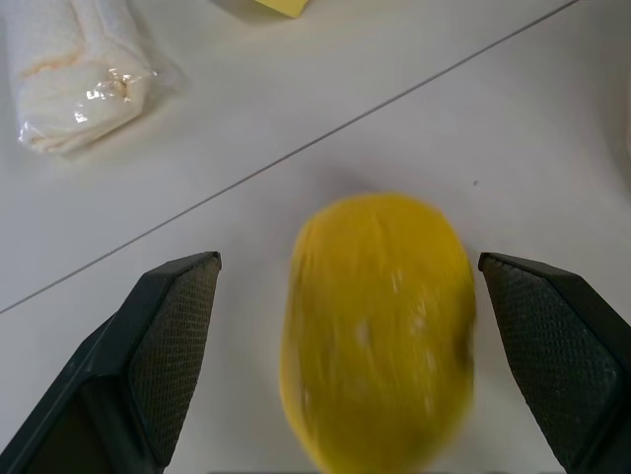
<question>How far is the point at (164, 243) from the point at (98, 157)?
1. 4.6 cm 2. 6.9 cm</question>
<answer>2</answer>
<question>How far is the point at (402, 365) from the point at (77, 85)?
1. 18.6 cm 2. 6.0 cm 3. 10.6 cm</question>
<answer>1</answer>
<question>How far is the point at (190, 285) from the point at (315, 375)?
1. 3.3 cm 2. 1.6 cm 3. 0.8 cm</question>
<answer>1</answer>
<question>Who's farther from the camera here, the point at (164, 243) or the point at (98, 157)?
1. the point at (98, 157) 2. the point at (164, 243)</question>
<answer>1</answer>
